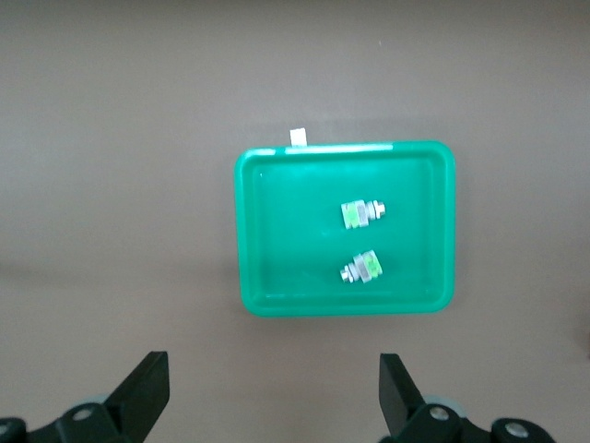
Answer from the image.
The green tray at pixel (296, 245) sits 41.7 cm from the gripper's fingertips.
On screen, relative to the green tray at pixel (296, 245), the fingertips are lower.
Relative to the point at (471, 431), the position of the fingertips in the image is higher.
